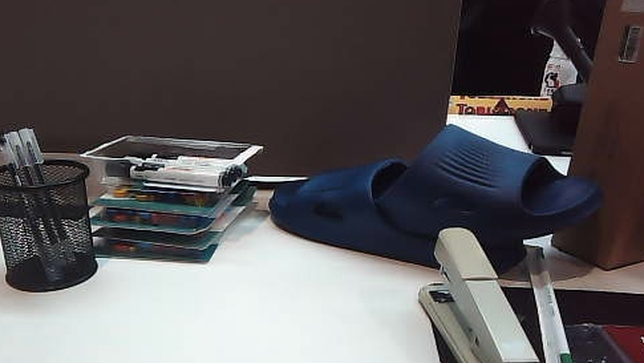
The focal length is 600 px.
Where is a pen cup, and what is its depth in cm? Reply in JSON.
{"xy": [43, 217], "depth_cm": 52.8}
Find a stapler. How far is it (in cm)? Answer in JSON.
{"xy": [468, 307], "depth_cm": 42.4}
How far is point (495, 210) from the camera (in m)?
0.523
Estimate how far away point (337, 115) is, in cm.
73.4
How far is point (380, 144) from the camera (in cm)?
74.2
